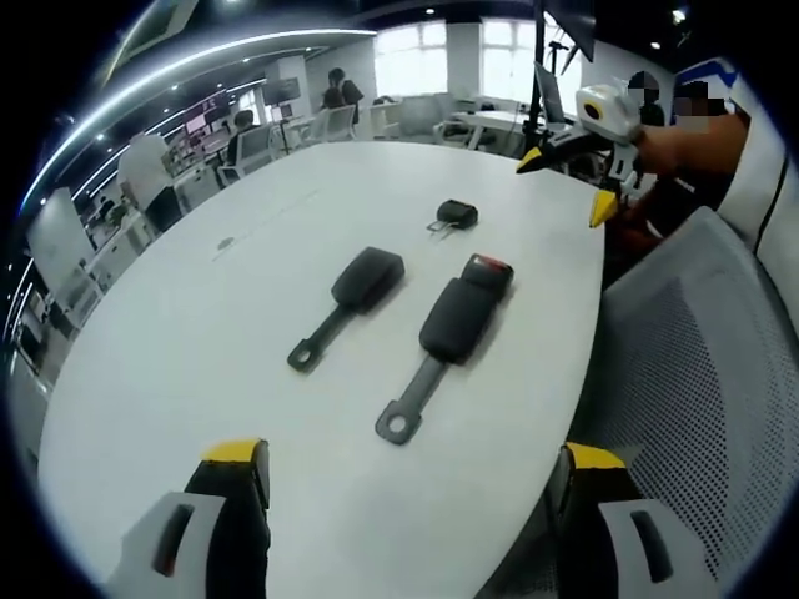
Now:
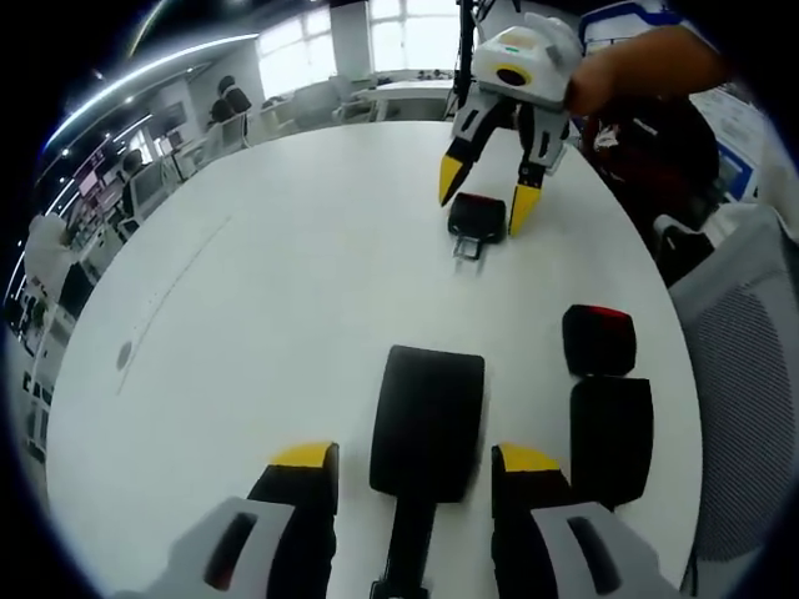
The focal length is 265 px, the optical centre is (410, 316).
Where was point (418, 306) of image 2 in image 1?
[397, 245]
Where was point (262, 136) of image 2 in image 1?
[368, 131]
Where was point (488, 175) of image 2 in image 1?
[494, 195]
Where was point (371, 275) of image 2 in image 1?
[383, 229]
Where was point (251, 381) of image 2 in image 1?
[302, 258]
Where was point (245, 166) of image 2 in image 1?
[341, 155]
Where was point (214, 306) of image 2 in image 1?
[296, 227]
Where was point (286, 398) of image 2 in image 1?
[315, 266]
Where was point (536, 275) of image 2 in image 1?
[476, 248]
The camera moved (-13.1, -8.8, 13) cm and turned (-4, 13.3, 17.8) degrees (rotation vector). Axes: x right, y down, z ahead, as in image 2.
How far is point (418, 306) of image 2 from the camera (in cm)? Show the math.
In image 1: (397, 245)
Lens distortion: small
Corrected for the turn = (397, 245) rotated by (4, -13.3, -17.8) degrees = (307, 239)
Disparity in x = 307 - 418 = -111 px
Pixels from centre = 307 - 410 = -103 px
Depth = (focal length * move right - pixels from centre * move ahead) / disparity = (265 * (-13.1) - (-103) * 13) / (-111) = (-3471.5 - (-1339)) / (-111) = -2132.5 / (-111) = 19.2 cm
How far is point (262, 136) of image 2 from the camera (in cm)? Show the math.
In image 1: (368, 131)
Lens distortion: too large to triangulate
Depth by eye: about 184.0 cm
